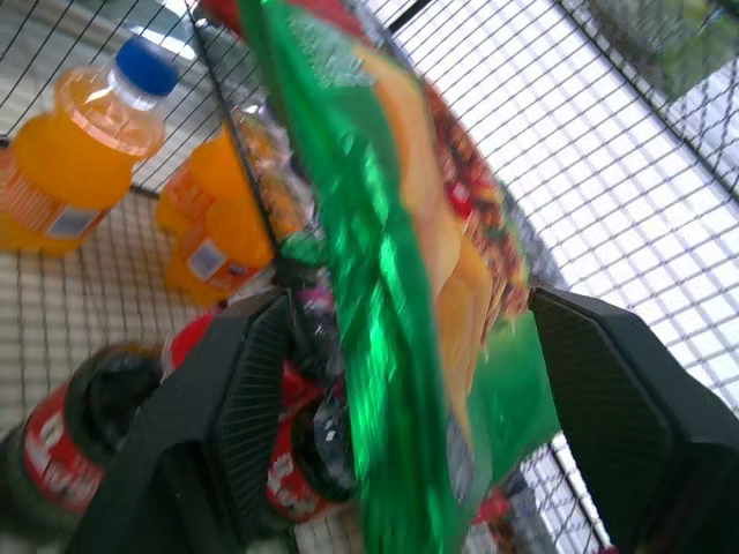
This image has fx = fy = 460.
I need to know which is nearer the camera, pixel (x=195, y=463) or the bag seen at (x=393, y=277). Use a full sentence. Of the two, pixel (x=195, y=463) and the bag seen at (x=393, y=277), the one nearest the camera is pixel (x=195, y=463).
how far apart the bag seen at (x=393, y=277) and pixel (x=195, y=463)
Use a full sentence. Between the bag seen at (x=393, y=277) and pixel (x=195, y=463), the distance is 4.4 centimeters.
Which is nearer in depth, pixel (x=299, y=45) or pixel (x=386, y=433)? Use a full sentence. Between pixel (x=299, y=45) and pixel (x=386, y=433), the lens is nearest to pixel (x=386, y=433).
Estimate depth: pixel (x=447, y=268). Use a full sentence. The image puts pixel (x=447, y=268) at a depth of 10.7 centimeters.
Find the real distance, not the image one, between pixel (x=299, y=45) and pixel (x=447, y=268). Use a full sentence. A string stretched from pixel (x=299, y=45) to pixel (x=447, y=268) would measure 6.3 centimeters.
